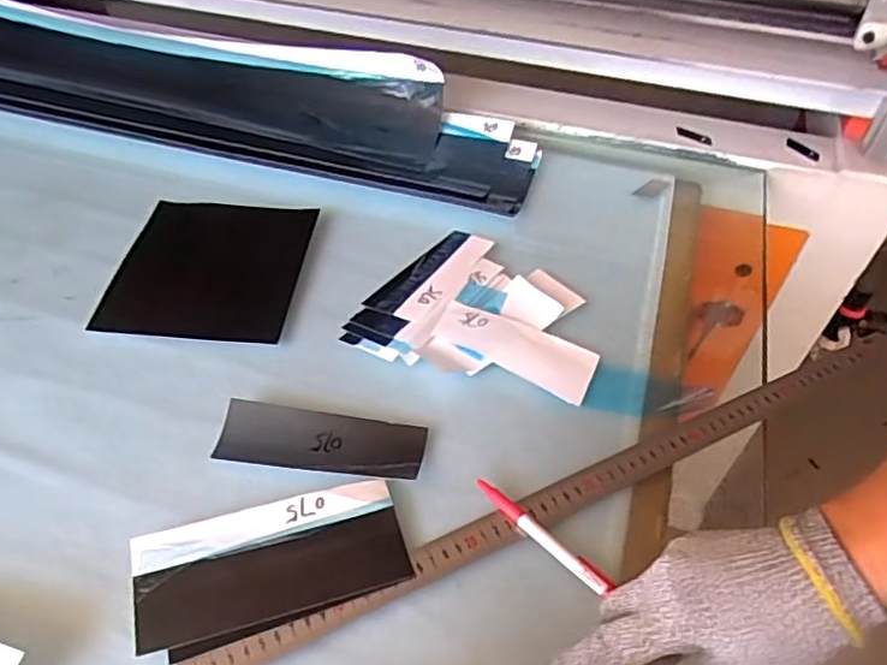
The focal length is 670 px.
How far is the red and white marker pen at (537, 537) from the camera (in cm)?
46.5
